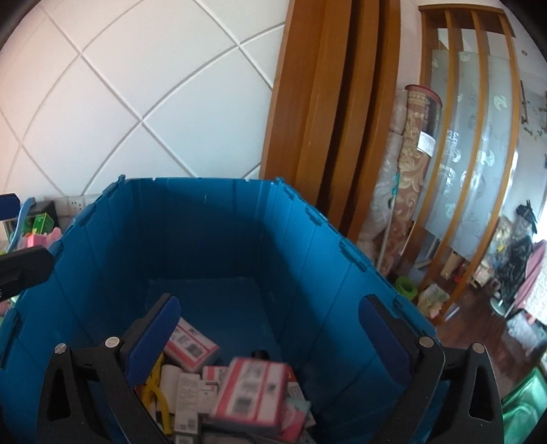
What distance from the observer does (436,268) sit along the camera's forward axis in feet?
2.88

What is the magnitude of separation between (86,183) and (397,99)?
122.5 cm

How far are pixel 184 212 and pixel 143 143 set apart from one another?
1.119 feet

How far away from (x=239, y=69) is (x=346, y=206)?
617 mm

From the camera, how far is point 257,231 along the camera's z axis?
1.704 ft

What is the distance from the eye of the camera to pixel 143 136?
22.23 inches

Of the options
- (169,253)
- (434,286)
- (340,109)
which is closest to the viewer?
(169,253)

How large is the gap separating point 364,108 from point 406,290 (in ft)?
3.00

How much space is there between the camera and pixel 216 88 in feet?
1.89

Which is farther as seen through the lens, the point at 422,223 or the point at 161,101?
the point at 422,223

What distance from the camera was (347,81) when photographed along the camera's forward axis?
1.823ft

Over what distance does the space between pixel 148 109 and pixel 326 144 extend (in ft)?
1.87

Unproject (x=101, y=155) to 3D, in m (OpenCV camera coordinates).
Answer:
(-0.572, -0.231, 0.530)

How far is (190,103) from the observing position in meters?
0.57

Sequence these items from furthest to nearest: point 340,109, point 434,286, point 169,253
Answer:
point 434,286 > point 340,109 > point 169,253

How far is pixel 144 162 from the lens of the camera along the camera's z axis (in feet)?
1.98

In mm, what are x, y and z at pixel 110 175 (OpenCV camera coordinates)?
(-552, -168, 573)

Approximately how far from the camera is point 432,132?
709mm

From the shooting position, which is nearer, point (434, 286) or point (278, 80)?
point (278, 80)

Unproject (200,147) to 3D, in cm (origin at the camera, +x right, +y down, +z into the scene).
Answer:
(-23.6, -24.5, 65.1)

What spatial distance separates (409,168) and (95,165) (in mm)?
1206

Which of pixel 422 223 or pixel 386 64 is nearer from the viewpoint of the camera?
pixel 386 64

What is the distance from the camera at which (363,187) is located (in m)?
0.72
